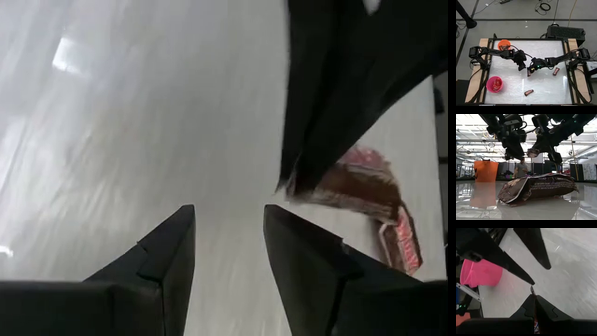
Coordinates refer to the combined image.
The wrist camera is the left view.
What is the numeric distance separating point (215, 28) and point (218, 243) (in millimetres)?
175

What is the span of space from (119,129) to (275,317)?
17.8 cm

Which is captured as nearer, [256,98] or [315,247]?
[315,247]

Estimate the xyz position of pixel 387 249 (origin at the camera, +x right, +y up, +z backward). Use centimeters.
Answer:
(14.8, -7.5, -28.4)

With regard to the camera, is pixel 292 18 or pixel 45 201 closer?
pixel 292 18

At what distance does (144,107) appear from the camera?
0.679ft

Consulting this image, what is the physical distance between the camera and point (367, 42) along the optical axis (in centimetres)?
9.0

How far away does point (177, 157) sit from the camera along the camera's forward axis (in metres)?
0.212

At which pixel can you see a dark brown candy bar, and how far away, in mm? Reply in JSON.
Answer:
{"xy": [360, 182], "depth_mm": 131}

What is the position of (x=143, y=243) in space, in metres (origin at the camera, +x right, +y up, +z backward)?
(-0.020, -0.019, -0.074)

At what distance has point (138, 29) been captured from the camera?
217 millimetres

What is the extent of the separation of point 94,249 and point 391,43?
17.1 centimetres

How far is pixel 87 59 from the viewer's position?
0.193 metres

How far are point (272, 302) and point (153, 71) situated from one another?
0.192 m

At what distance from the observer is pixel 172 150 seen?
0.212 m

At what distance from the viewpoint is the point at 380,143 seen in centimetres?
33.5

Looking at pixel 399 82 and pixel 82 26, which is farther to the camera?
pixel 82 26

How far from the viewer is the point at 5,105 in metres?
0.163
